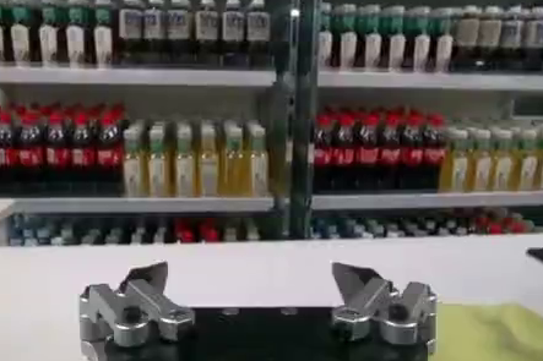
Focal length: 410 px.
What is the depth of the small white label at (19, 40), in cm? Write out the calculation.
Real size ≈ 10.4 cm
Edge pixels: (19, 24), (21, 63)
Size in pixels = sqrt((21 - 19)^2 + (63 - 24)^2) = 39 px
Distance = focal length * real size / size in pixels = 410 * 10.4 / 39 = 109.3 cm
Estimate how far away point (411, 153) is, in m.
1.221
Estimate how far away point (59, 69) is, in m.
1.104
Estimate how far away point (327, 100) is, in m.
1.445
